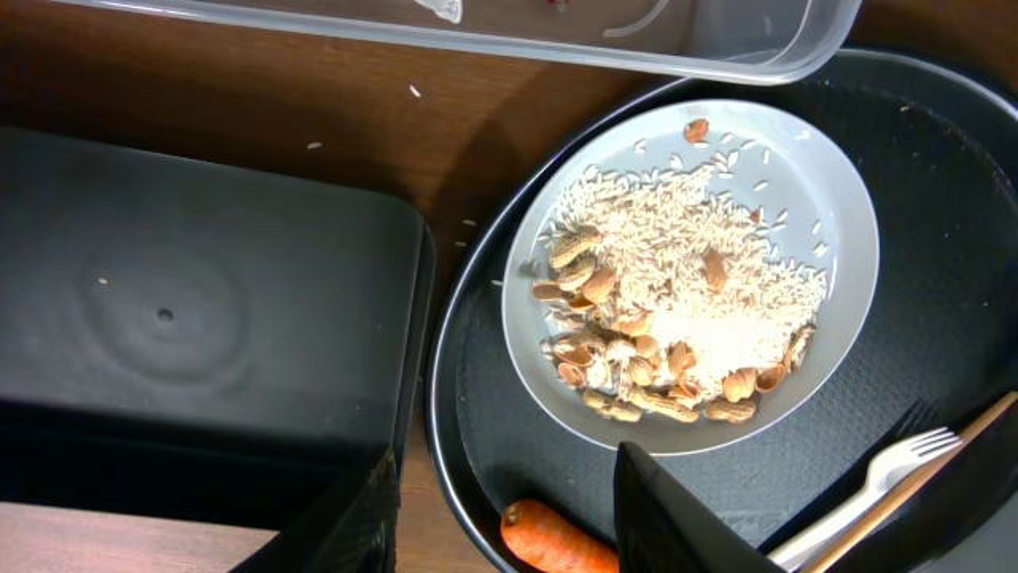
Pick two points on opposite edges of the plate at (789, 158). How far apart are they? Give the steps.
Physical span ≈ 18.5 cm
Edges: (513, 365), (866, 189)
Span in pixels = sqrt((866 - 513)^2 + (365 - 189)^2) = 394 px
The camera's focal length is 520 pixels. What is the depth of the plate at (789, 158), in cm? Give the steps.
Distance = focal length * physical span / span in pixels = 520 * 18.5 / 394 = 24.4 cm
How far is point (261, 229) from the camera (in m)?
0.26
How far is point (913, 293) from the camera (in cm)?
28.1
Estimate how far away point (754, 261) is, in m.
0.26
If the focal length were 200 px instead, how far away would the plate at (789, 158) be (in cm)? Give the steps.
Distance = focal length * physical span / span in pixels = 200 * 18.5 / 394 = 9.4 cm
